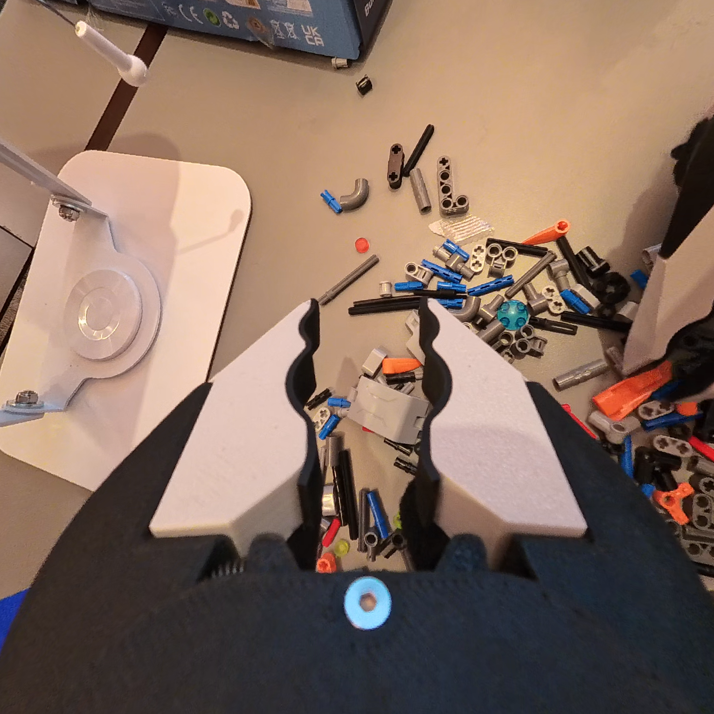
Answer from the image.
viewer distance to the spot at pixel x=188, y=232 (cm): 25
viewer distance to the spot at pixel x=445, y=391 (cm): 9
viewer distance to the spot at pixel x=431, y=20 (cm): 22
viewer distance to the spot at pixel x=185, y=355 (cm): 24
